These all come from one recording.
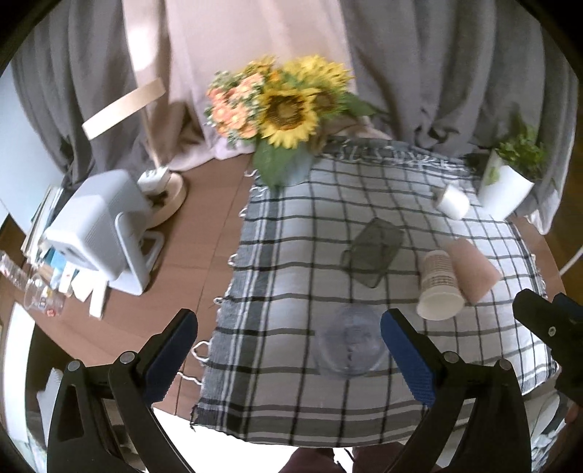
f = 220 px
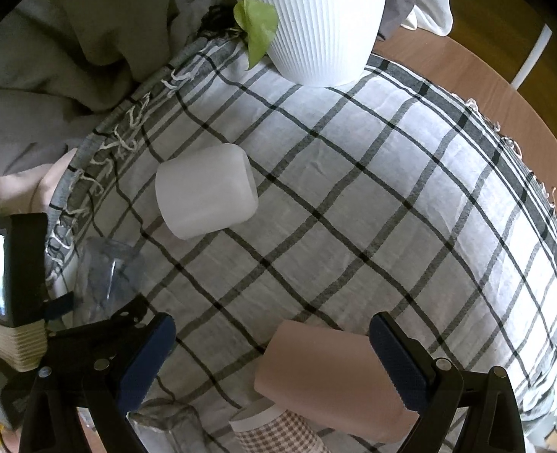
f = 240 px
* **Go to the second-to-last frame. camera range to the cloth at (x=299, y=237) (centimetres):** 39.1
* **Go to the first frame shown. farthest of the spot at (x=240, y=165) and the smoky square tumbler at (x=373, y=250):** spot at (x=240, y=165)
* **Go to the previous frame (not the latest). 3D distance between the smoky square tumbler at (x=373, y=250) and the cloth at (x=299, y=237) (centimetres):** 13.1
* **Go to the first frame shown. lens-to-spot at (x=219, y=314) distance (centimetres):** 31.4
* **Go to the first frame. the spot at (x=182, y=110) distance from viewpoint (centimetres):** 48.3
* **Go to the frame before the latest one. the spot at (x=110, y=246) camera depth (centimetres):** 25.4
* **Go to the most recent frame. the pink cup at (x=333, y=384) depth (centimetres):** 10.8
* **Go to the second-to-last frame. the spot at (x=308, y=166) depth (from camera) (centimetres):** 46.0
